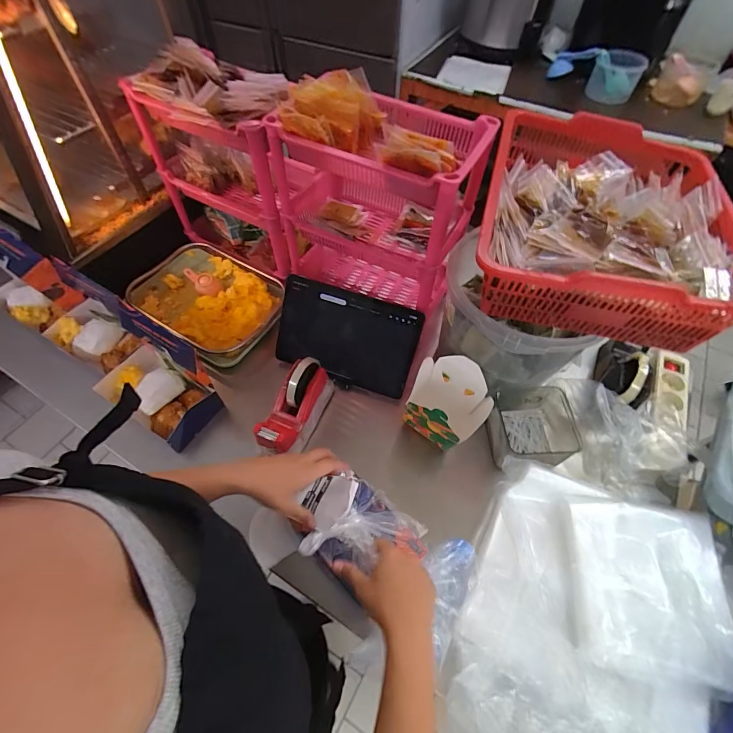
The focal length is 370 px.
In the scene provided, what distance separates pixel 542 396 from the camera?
2.122 ft

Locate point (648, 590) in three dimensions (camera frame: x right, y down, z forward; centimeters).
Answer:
(38.0, 30.2, 50.6)

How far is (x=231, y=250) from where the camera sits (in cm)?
86.4

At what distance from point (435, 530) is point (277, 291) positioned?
1.824ft

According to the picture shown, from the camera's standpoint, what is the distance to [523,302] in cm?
46.8

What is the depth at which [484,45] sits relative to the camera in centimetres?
172.4

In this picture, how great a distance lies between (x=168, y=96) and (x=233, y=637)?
2.609 feet

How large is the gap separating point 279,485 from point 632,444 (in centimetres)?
54.0

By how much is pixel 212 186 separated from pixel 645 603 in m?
1.044

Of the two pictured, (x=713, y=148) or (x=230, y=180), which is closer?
(x=230, y=180)

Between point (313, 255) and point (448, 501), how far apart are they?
59.9cm

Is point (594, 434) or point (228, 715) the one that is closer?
point (228, 715)

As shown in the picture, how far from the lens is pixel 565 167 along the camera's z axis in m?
0.539

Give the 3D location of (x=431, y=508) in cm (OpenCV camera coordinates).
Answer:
(10.8, 23.6, 62.3)

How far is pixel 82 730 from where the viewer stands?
0.484 feet

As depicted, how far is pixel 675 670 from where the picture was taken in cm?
46.3

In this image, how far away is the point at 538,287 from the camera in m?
0.435

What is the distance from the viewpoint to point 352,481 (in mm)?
538

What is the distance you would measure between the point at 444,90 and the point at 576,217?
1.531 metres

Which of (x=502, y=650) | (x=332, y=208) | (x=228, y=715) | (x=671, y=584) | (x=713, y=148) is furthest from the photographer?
(x=713, y=148)

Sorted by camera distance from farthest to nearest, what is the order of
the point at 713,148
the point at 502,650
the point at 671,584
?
the point at 713,148 > the point at 671,584 > the point at 502,650

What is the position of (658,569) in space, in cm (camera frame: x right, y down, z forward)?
(40.2, 27.9, 51.7)
